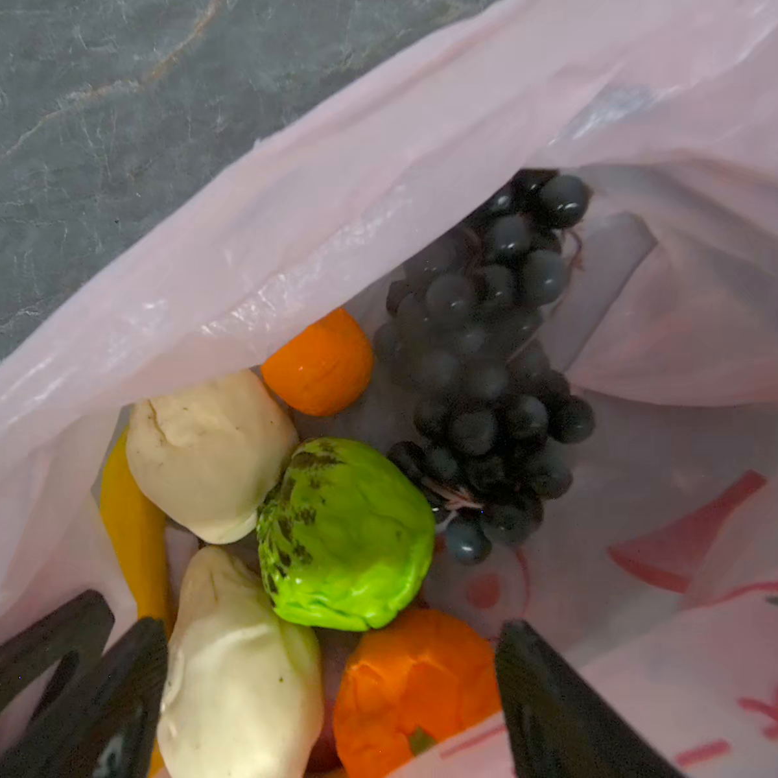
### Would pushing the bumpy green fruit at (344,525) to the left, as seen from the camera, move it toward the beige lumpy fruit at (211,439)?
Yes

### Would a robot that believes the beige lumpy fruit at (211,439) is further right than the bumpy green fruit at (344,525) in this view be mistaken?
Yes

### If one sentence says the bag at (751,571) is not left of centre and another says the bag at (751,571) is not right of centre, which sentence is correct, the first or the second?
The first

